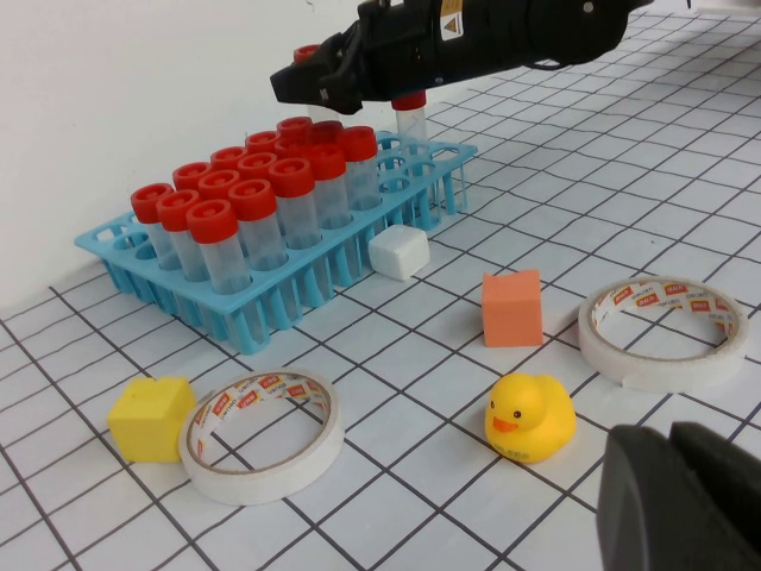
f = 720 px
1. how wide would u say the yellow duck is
4.9 cm
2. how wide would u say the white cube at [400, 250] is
4.8 cm
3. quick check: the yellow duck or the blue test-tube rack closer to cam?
the yellow duck
